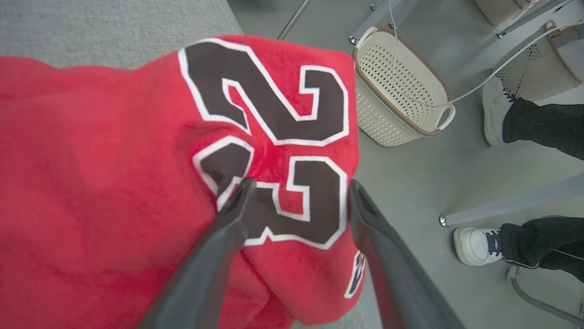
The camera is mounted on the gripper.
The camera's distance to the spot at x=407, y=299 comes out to 5.8 cm.
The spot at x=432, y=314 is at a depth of 5.4 cm.
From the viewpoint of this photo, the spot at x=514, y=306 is 68.9 cm away.
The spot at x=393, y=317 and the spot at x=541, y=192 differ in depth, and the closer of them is the spot at x=393, y=317.
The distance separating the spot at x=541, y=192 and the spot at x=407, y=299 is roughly 75.2 cm.
